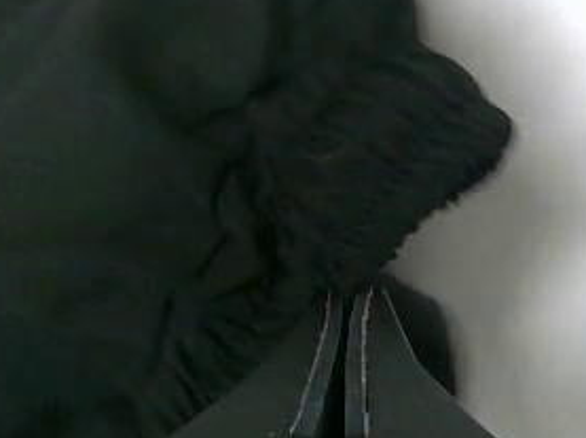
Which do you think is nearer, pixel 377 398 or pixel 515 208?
pixel 377 398

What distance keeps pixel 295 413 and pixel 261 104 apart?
0.112m

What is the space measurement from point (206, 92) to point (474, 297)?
10.3cm

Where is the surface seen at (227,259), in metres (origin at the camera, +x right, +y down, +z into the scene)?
(-0.015, 0.009, 0.197)

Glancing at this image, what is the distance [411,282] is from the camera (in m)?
0.258

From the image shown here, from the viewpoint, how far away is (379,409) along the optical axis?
0.298ft

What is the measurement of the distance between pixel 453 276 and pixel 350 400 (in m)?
0.160

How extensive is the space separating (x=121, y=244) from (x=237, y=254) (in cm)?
3.0

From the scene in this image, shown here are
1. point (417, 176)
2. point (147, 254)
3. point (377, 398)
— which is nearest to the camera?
point (377, 398)

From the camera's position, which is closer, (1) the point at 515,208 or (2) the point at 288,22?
(2) the point at 288,22

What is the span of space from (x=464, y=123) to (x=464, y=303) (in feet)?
0.285

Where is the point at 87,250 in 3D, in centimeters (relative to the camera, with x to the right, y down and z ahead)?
(-4.9, 0.8, 20.7)

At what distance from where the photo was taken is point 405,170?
176 millimetres

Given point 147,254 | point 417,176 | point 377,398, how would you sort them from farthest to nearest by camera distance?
point 147,254 → point 417,176 → point 377,398

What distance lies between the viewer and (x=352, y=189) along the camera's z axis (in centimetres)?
17.6

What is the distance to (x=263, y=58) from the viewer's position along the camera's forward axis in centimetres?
19.1

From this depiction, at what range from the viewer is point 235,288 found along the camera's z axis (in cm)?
19.5

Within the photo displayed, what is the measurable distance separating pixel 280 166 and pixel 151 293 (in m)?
0.047

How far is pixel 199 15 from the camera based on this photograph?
199 mm

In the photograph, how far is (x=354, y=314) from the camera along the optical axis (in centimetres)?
13.1

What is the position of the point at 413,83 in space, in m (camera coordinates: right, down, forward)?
(0.026, -0.029, 0.179)

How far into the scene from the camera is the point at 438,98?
0.582ft
